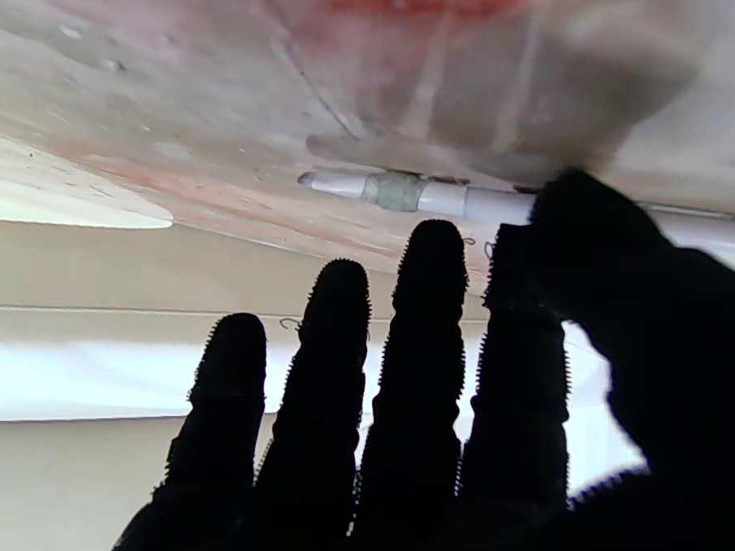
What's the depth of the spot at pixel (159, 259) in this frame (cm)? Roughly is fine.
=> roughly 36 centimetres
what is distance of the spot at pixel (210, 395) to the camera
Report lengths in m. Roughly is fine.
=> roughly 0.13 metres
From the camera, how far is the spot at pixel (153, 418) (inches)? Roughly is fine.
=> roughly 14 inches
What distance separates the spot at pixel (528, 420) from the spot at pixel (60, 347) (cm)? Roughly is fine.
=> roughly 33 centimetres
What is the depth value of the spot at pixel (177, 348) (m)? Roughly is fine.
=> roughly 0.35 metres
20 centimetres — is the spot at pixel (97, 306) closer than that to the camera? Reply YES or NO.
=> NO
